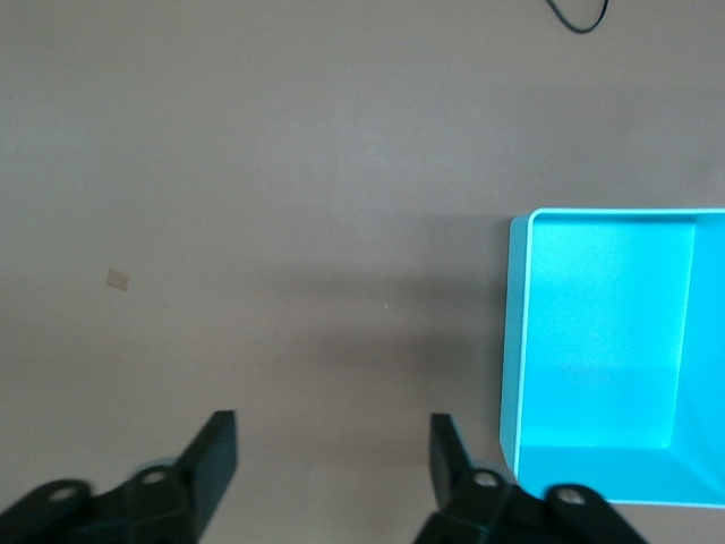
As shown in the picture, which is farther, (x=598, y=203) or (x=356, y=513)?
(x=356, y=513)

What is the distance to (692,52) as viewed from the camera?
49.8 cm

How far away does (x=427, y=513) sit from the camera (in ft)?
1.968

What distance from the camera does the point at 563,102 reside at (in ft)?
1.684

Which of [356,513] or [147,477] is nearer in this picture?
[147,477]

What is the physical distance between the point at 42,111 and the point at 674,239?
80.0 centimetres

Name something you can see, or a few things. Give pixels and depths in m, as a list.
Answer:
- bin [517,340]: 0.486 m

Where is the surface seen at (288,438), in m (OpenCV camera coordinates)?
(-0.105, 0.223, 0.594)

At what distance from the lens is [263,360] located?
0.580 m

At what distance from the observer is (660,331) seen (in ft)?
1.791

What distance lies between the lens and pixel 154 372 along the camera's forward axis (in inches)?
23.24

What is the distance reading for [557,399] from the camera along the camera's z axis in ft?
1.854

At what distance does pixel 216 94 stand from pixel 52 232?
284mm

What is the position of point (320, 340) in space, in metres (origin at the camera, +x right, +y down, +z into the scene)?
(-0.059, 0.087, 0.571)

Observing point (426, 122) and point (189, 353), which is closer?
point (426, 122)

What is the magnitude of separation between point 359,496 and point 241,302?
0.313 meters

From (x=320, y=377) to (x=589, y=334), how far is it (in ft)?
1.147

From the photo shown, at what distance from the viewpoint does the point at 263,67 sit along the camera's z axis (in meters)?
0.525
